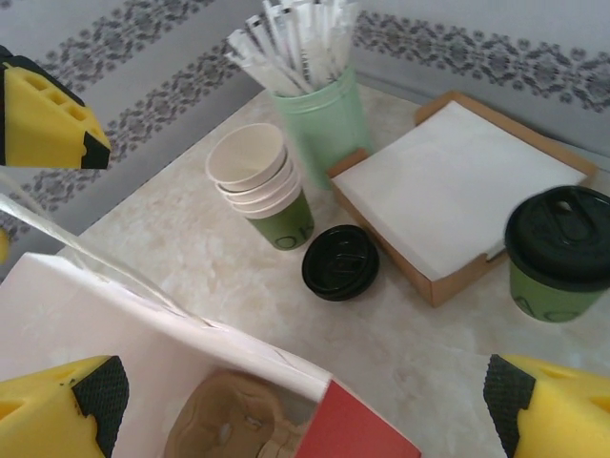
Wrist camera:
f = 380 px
> Determine if the end effector, advanced 60 centimetres along its pointing direction, would still be short of the loose black lid.
nope
> In the tool frame, what's the up-or-down component of the offset to the brown cardboard cup carrier from the tool axis?
26.1 centimetres down
> How far past the fingertips, in the pointing direction, is the brown cardboard cup carrier?
18.4 centimetres
> Sideways, where's the loose black lid compared to the fingertips?
4.4 centimetres to the right
> My fingers vs the brown cardboard cup carrier: how far apart, left to right?
8.1 centimetres to the left
